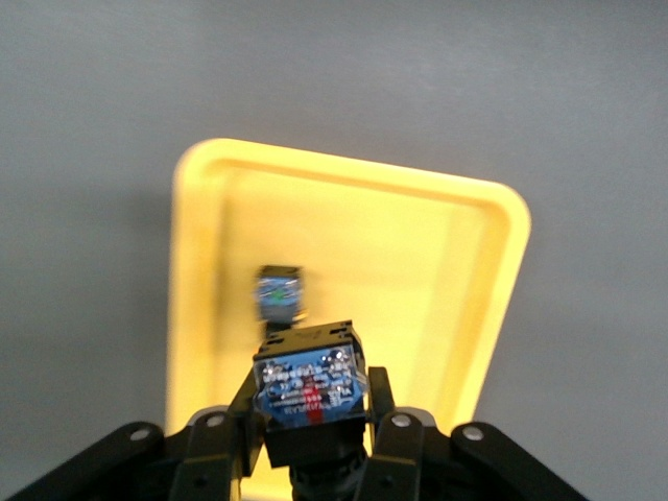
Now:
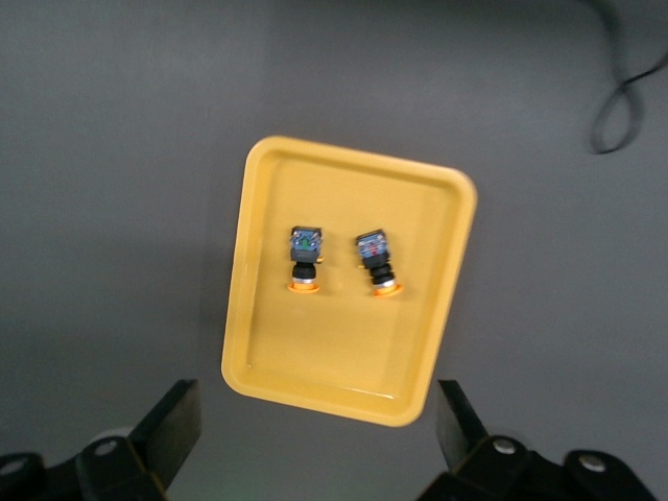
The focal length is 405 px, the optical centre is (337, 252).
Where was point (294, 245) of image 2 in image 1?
[263, 299]
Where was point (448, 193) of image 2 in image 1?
[486, 214]
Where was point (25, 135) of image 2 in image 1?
out of view
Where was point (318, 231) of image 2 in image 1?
[296, 274]
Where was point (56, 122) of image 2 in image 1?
out of view
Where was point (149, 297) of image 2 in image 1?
[62, 366]
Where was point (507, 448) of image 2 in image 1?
on the gripper
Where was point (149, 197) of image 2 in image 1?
[42, 229]
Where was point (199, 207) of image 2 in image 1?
[119, 241]
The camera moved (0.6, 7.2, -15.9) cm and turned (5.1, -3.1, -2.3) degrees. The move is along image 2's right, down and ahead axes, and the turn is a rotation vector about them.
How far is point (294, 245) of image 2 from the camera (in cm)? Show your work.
In image 1: (263, 299)
Lens distortion: small
With the camera's turn undone = (263, 299) rotated by (-5.1, 3.1, 2.3) degrees = (282, 333)
Parallax in y = 333 - 245 = 88 px
Pixels from centre = 333 - 252 = 81 px
Depth = (focal length * move down - pixels from centre * move ahead) / parallax = (405 * 7.2 - 81 * (-15.9)) / 88 = (2916 - (-1287.9)) / 88 = 4203.9 / 88 = 47.8 cm
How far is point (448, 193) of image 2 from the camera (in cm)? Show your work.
In image 1: (486, 214)
Lens distortion: small
With the camera's turn undone = (486, 214) rotated by (-5.1, 3.1, 2.3) degrees = (512, 256)
Parallax in x = 512 - 448 = 64 px
Pixels from centre = 512 - 337 = 175 px
Depth = (focal length * move right - pixels from centre * move ahead) / parallax = (405 * 0.6 - 175 * (-15.9)) / 64 = (243 - (-2782.5)) / 64 = 3025.5 / 64 = 47.3 cm
